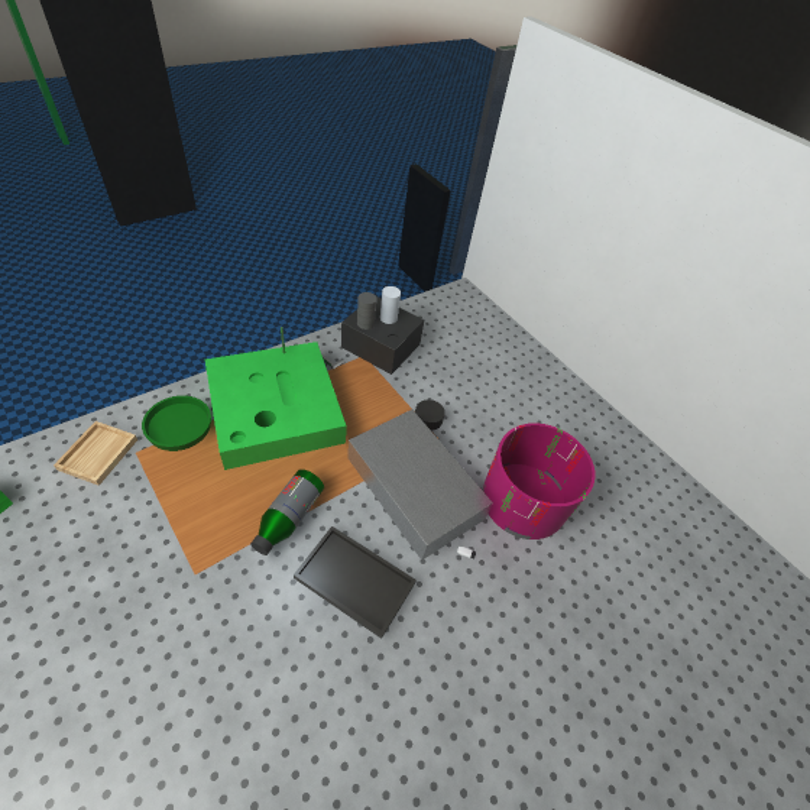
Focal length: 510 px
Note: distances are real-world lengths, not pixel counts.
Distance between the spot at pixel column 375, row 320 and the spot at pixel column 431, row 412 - 22.9 cm
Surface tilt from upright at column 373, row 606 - 90 degrees
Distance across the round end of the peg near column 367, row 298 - 3.5 cm
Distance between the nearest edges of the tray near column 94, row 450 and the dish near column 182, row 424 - 1.3 cm
